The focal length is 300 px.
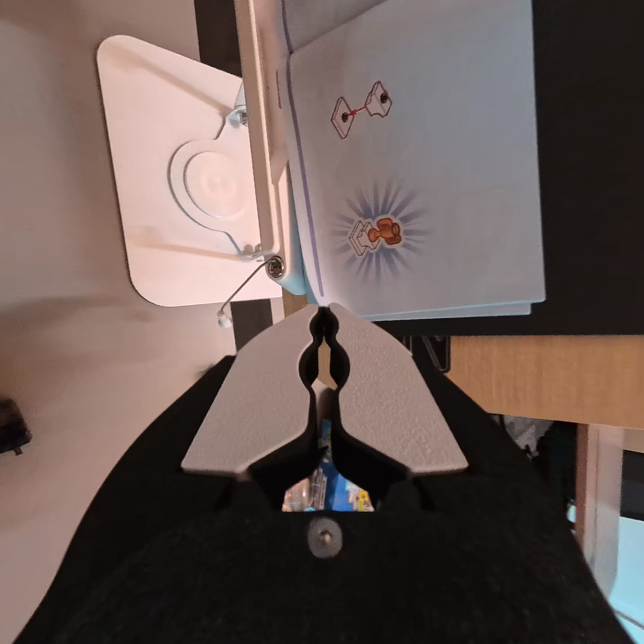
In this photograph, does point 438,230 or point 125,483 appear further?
point 438,230

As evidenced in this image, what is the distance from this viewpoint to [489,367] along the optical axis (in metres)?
0.13

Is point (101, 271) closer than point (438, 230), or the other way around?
point (438, 230)

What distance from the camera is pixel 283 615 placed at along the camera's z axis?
1.60 inches

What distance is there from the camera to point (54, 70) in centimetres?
23.2

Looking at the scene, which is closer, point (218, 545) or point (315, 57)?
point (218, 545)

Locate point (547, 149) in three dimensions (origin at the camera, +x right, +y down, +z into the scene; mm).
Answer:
(81, -62, 108)

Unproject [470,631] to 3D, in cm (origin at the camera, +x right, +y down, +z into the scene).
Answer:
(2.0, 4.2, 3.9)

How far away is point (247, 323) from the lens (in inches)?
12.99

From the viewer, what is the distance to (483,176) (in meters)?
0.12

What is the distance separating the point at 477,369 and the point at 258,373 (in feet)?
0.33

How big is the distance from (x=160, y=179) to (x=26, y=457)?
0.25 meters

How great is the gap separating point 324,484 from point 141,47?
18.66 inches

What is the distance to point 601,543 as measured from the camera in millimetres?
1323

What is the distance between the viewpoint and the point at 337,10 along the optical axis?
13.4 cm

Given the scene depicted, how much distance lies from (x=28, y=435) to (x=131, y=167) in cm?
22.5

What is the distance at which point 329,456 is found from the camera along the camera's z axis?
14.50 inches
